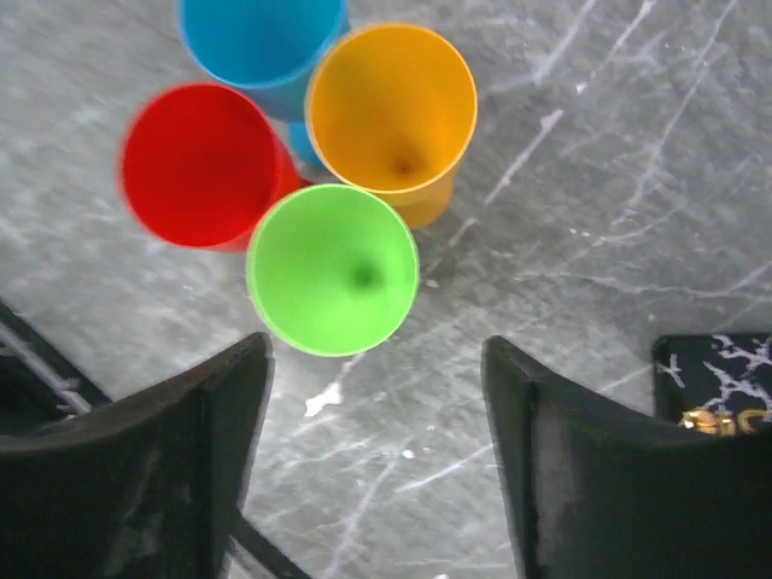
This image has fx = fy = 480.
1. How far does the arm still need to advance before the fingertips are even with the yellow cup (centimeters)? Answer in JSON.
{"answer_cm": 18.2}
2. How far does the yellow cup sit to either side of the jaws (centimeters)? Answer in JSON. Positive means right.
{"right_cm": 0.1}
